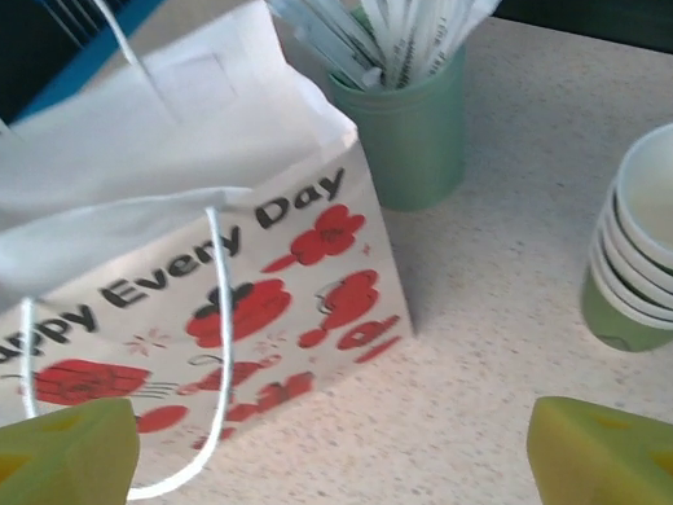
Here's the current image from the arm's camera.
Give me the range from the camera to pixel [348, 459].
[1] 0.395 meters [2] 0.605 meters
[1]

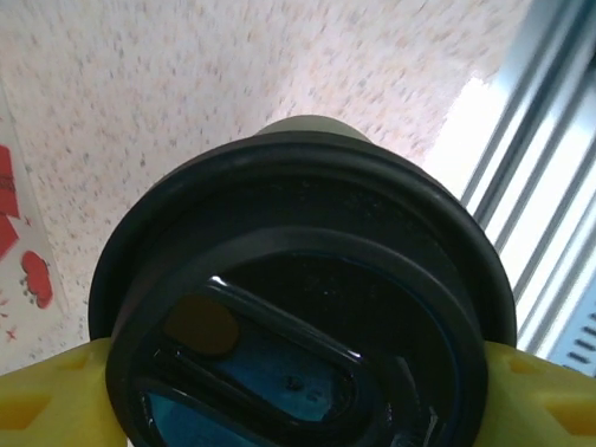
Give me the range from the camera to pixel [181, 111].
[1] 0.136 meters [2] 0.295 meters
[2]

